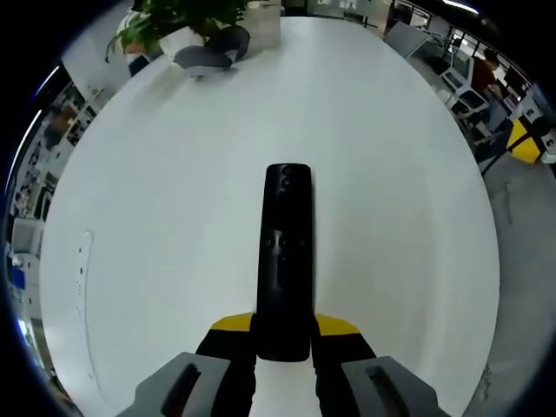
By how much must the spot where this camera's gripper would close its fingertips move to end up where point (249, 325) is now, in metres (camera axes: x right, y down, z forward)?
(-0.018, 0.005, -0.038)

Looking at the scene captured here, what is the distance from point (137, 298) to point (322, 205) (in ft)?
0.655

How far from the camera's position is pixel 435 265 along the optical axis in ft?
0.417

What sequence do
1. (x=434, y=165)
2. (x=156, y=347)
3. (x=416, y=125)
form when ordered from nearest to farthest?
(x=156, y=347) → (x=434, y=165) → (x=416, y=125)

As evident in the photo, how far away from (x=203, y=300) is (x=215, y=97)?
0.263m

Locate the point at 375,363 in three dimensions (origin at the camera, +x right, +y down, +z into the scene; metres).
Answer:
(0.035, 0.055, 0.050)

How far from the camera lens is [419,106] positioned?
8.00 inches

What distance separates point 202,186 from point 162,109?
0.219m

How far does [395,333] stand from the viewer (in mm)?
112

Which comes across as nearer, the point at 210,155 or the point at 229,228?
the point at 229,228

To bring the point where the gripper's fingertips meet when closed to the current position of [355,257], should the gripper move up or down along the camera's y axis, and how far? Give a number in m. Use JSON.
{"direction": "up", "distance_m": 0.023}

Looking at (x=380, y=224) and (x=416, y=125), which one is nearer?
(x=380, y=224)

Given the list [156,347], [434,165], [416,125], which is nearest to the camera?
[156,347]

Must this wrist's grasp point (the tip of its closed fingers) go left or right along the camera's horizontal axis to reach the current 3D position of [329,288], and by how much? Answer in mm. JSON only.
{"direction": "right", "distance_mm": 34}

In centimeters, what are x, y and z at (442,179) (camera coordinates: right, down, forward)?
(18.5, -5.2, 15.6)

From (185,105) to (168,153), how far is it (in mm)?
106

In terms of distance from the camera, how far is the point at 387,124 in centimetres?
18.2

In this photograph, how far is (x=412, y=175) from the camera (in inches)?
6.17

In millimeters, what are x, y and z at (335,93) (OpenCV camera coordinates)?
(67, -179, 202)

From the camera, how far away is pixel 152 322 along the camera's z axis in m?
0.118

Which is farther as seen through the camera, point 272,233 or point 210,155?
point 210,155

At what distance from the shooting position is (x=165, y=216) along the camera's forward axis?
0.494ft

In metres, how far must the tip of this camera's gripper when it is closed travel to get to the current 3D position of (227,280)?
0.045

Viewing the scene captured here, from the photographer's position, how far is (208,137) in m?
0.180

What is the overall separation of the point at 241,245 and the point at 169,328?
0.104 metres

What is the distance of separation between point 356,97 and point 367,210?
0.575 ft

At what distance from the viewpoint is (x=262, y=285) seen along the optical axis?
111 mm
